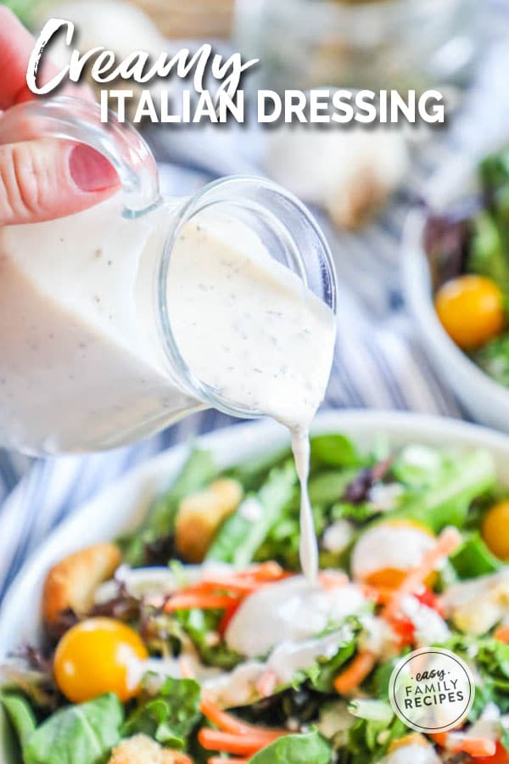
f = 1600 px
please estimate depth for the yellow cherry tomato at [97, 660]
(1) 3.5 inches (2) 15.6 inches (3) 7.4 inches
2
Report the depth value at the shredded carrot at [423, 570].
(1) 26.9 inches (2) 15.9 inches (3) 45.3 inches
2
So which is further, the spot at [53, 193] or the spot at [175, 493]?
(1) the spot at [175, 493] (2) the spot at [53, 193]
1
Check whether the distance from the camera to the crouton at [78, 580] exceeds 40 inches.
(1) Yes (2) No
2
